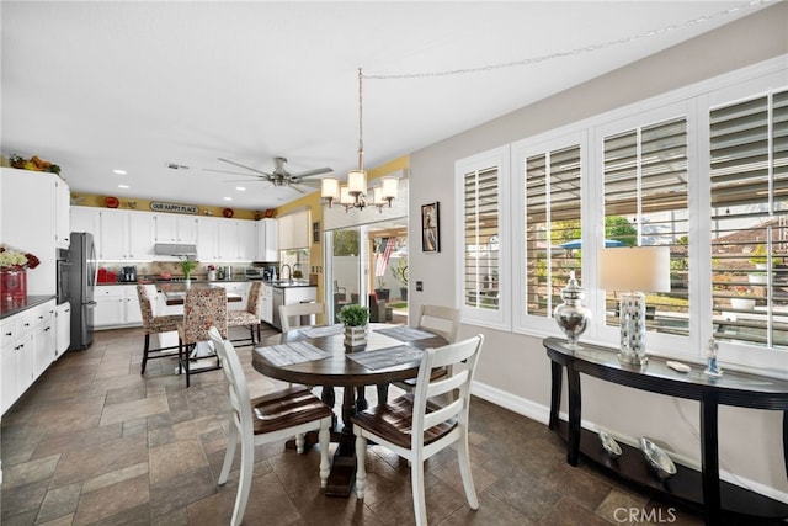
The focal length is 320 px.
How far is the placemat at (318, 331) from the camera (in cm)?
247.9
